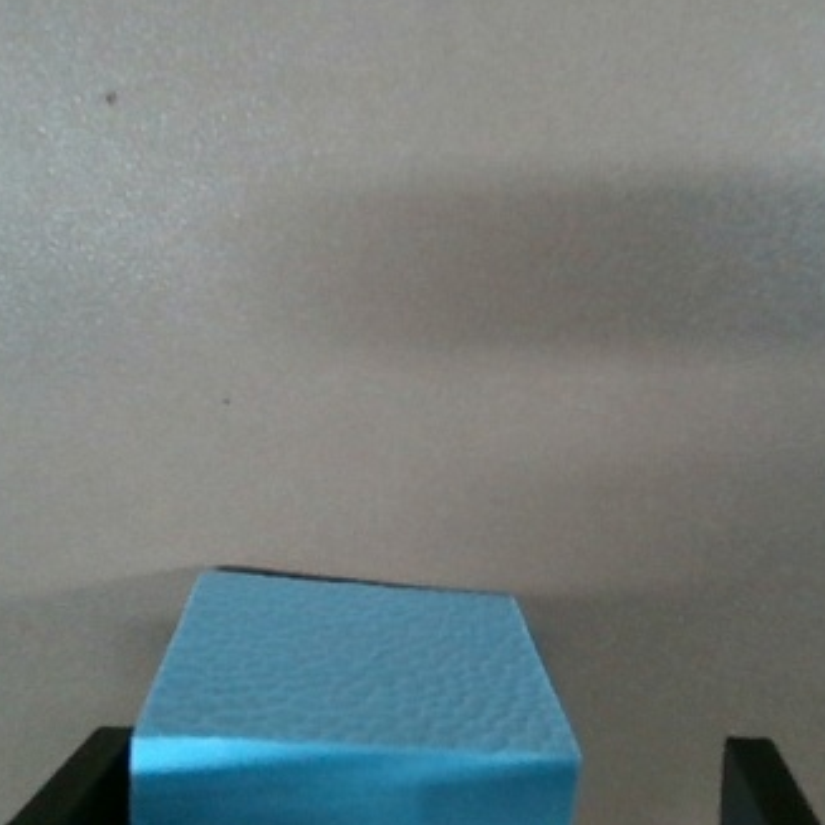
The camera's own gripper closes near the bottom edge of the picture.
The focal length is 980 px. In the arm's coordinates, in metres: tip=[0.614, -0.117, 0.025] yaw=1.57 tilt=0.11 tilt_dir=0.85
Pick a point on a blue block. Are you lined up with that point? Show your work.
Blue block: at (351, 793)
Going straight down, the gripper lands at: (435, 794)
Error right in the picture ≈ -0.011 m
Error up in the picture ≈ 0.020 m
Picture right, in the arm's axes = (cos(yaw), sin(yaw)) = (cos(1.57), sin(1.57)) = (0.001, 1.000)
Picture up, in the arm's axes = (-sin(yaw), cos(yaw)) = (-1.000, 0.001)
Move = error right × picture right + error up × picture up = -0.011 × (0.001, 1.000) + 0.020 × (-1.000, 0.001) = (-0.020, -0.011) m
Target = tip + move = (0.614, -0.117) + (-0.020, -0.011) = (0.594, -0.128) m
Length of the move = √((-0.020)² + (-0.011)²) = 0.023 m
Lined up (within 0.02 m)? 0.023 ≥ 0.02, so no
